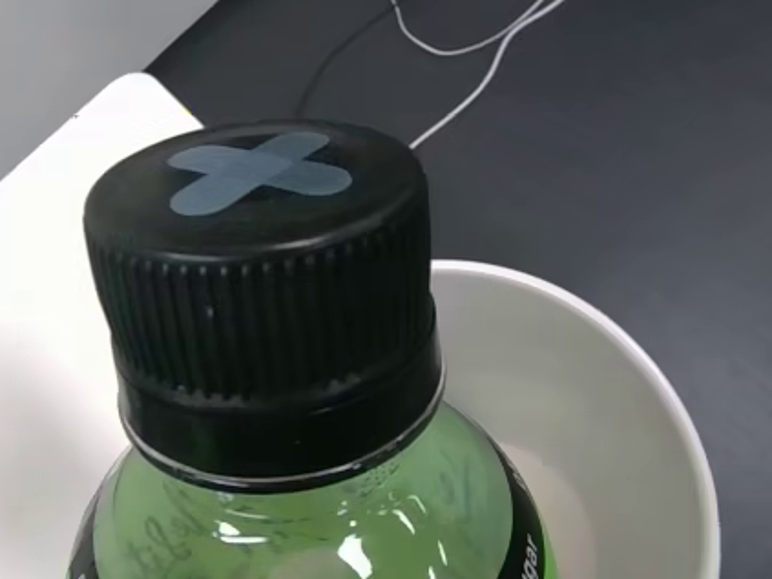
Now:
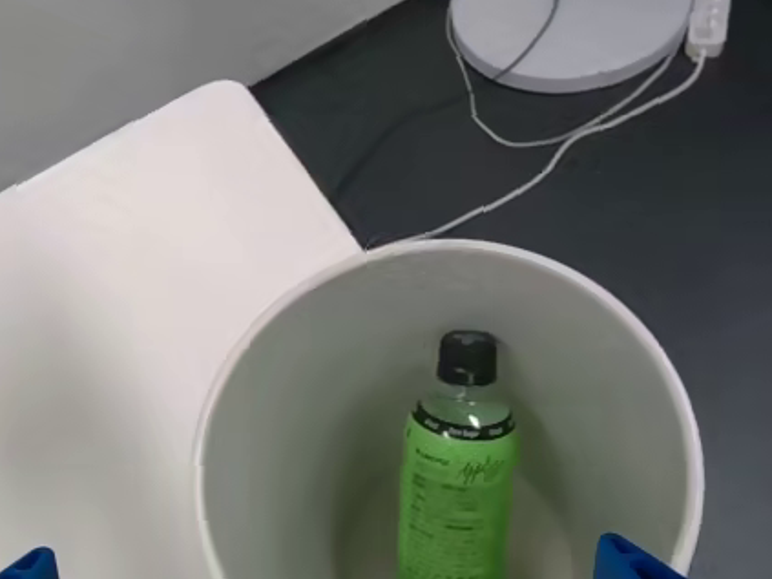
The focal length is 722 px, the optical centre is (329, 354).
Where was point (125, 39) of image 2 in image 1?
[25, 28]
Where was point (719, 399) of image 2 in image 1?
[707, 276]
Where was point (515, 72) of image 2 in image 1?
out of view
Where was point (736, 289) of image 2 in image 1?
[704, 159]
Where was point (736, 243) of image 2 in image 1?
[697, 111]
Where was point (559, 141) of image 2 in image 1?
[498, 39]
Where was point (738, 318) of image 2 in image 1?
[711, 189]
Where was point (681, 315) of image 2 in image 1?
[654, 197]
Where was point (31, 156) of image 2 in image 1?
out of view
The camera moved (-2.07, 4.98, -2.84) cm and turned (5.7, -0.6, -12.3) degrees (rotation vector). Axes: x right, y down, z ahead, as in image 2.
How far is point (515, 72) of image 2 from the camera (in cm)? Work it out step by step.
Match in image 1: out of view, so can't triangulate
Estimated depth ~ 166.5 cm
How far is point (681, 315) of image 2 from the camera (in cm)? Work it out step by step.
Match in image 1: (654, 197)
Lens distortion: small
Without the rotation = (654, 197) rotated by (-5.7, 0.6, 12.3) degrees = (677, 342)
Shift in y = 342 - 315 = 27 px
Pixels from centre = 342 - 354 = -12 px
Depth = (focal length * move down - pixels from centre * move ahead) / shift = (722 * 4.98 - (-12) * (-2.84)) / 27 = (3595.56 - 34.08) / 27 = 3561.48 / 27 = 131.9 cm
